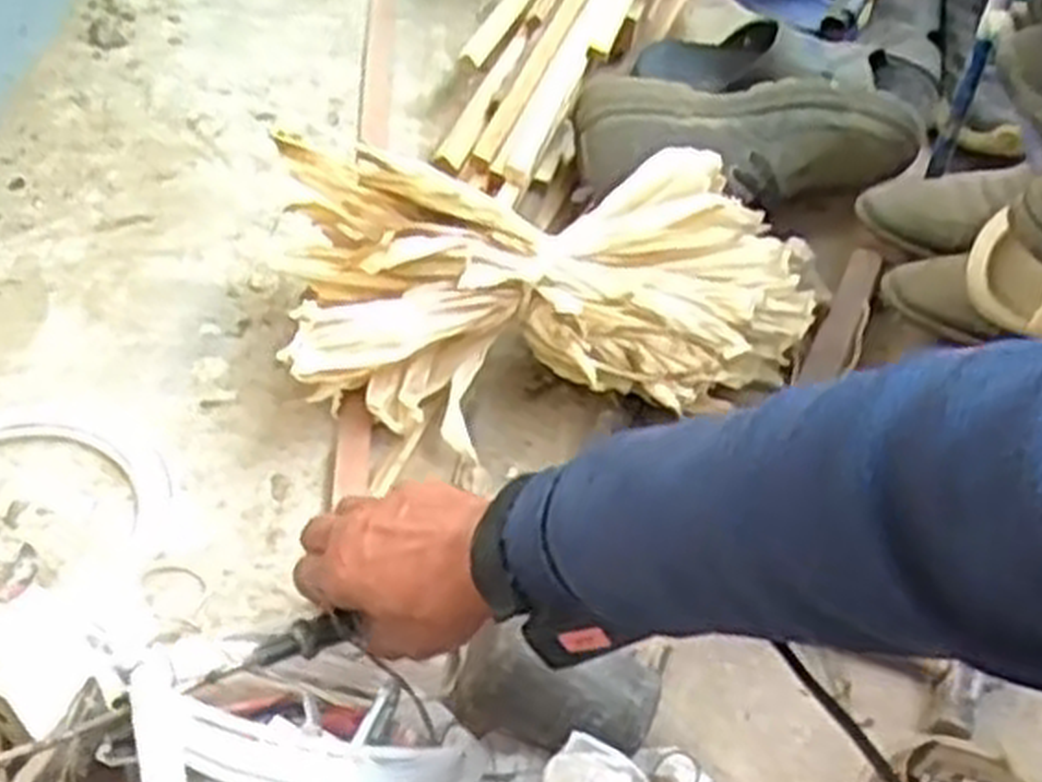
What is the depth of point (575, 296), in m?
0.721
